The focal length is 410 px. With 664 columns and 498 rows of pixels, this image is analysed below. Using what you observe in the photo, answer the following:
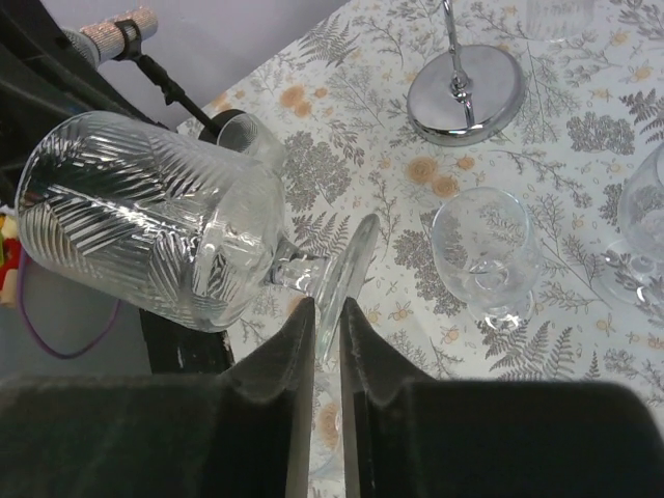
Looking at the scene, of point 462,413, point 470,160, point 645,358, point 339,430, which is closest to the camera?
point 462,413

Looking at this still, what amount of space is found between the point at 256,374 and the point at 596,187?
0.469m

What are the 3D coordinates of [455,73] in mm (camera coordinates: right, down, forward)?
(151, -220, 494)

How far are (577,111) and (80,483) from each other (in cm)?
56.2

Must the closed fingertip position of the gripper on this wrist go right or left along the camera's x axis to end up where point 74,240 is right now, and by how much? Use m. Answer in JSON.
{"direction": "left", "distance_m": 0.082}

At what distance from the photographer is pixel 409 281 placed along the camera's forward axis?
48.1 cm

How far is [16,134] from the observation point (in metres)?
0.181

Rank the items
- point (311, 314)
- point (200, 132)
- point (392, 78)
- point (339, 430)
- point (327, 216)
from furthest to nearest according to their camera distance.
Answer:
1. point (200, 132)
2. point (392, 78)
3. point (327, 216)
4. point (339, 430)
5. point (311, 314)

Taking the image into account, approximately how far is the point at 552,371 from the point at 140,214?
399mm

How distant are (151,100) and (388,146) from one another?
0.479m

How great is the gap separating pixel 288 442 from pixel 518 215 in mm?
234

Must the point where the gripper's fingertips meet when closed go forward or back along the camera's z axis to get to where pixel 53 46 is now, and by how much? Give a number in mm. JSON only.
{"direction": "forward", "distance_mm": 29}

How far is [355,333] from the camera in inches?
4.14

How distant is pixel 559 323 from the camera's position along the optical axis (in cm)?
40.1

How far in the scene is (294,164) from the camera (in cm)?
61.9

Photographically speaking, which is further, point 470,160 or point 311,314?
point 470,160

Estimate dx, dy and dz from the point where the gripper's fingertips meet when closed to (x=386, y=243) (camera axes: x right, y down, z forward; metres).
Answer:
(0.069, -0.032, 0.361)

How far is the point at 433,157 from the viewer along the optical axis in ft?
1.719

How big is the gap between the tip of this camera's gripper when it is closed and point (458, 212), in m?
0.163

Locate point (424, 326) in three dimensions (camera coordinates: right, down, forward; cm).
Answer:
(10.3, 8.1, 45.5)

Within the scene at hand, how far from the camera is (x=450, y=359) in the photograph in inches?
17.02

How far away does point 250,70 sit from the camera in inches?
30.51

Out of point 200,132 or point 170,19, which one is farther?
point 200,132

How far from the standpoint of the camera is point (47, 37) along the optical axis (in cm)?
17.8

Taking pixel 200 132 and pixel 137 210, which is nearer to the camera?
pixel 137 210

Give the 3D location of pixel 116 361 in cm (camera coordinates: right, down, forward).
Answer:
(-33.9, 17.0, 63.6)

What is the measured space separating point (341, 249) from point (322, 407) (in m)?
0.195
